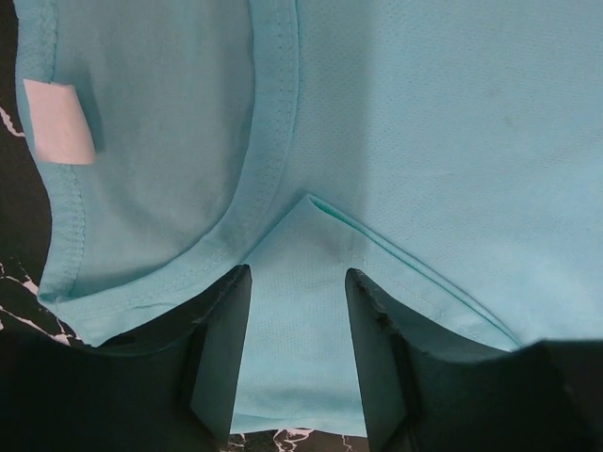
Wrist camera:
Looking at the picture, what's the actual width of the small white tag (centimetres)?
1.5 cm
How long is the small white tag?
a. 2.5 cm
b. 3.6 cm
a. 2.5 cm
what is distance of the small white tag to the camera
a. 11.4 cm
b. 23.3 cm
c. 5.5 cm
a. 11.4 cm
